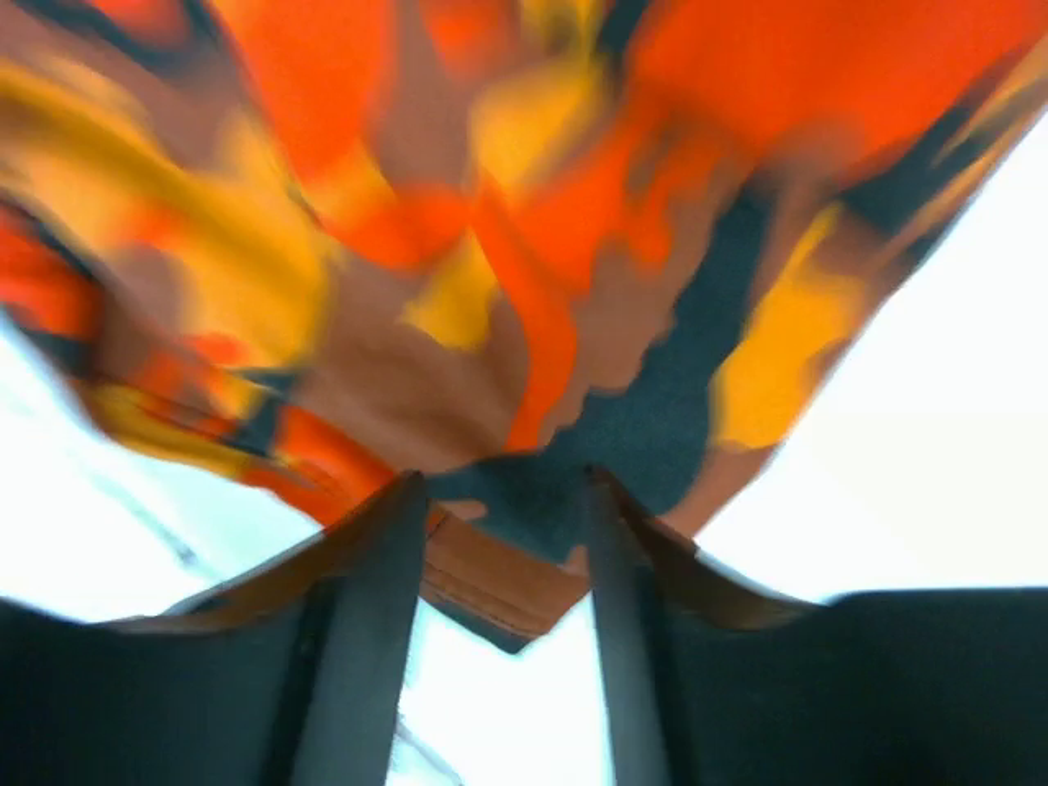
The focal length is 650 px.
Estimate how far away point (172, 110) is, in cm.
17.1
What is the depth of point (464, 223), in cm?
17.7
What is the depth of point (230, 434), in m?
0.233
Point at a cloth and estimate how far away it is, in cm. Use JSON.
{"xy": [496, 246], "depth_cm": 17.6}
